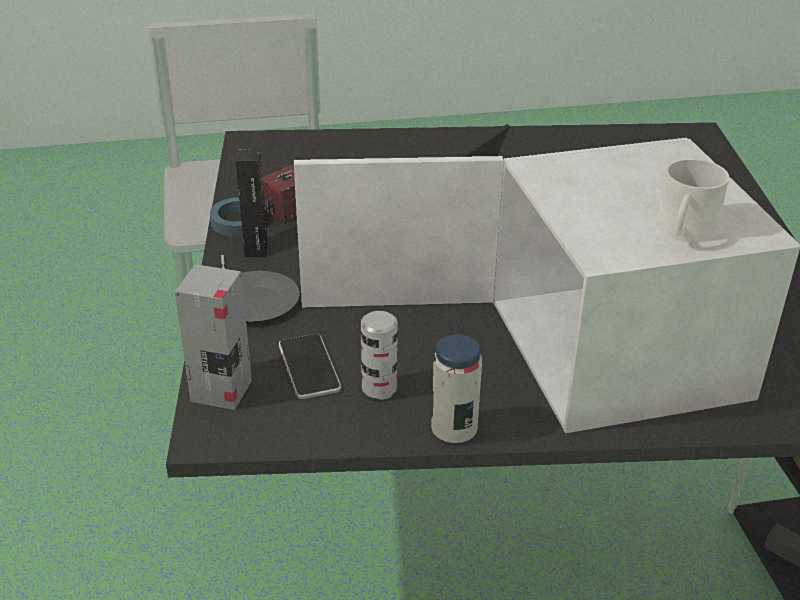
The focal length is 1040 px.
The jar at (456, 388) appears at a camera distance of 1.42 m.
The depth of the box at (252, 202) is 1.81 m.
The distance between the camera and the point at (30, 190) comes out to 3.59 m.
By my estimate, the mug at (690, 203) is 1.38 m from the camera.
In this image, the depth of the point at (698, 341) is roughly 1.46 m.
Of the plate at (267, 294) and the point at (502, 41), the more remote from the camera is the point at (502, 41).
